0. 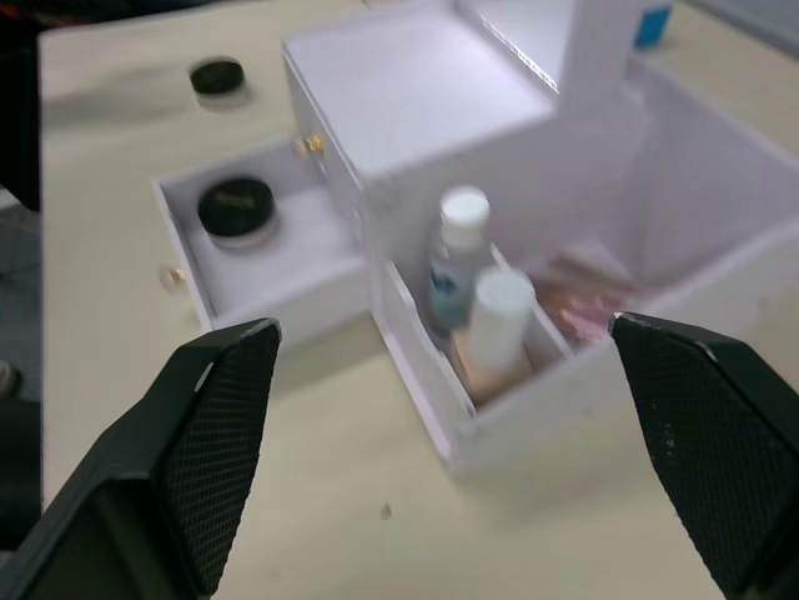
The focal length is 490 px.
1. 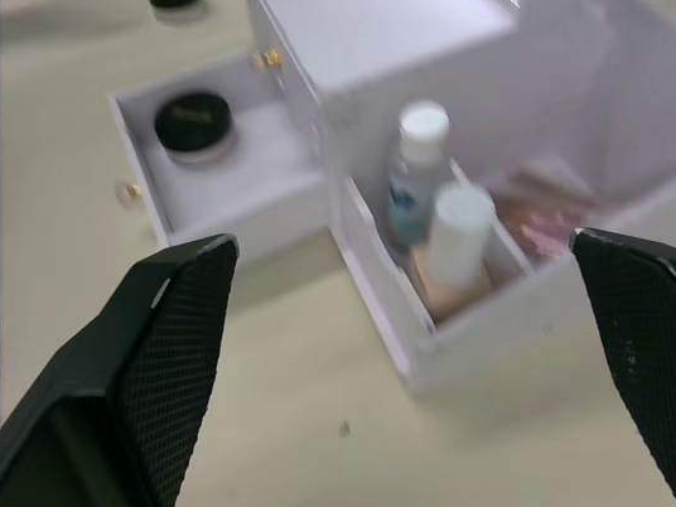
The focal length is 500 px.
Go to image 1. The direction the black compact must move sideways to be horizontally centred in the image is right.
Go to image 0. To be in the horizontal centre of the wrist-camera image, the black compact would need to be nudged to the right.
